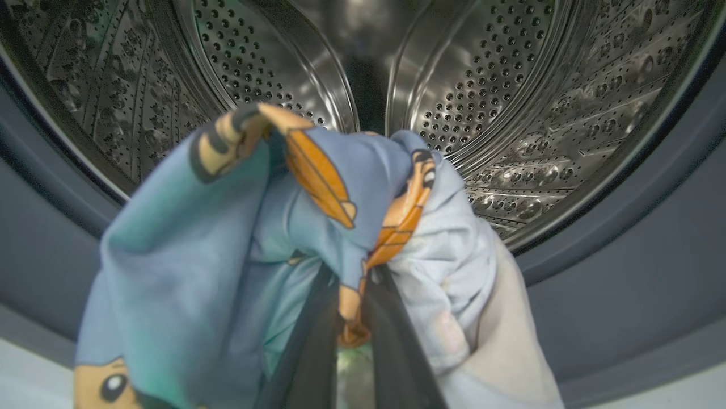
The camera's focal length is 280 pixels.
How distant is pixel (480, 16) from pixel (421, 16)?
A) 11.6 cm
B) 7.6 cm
B)

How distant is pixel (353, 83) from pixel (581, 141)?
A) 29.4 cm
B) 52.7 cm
A)

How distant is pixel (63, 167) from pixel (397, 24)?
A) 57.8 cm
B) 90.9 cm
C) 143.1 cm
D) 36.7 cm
D)

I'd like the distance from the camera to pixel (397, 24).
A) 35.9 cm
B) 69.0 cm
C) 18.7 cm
A)

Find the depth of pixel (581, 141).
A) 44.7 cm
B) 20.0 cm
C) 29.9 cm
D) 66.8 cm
C)

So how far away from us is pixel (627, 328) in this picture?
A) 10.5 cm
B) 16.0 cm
A)

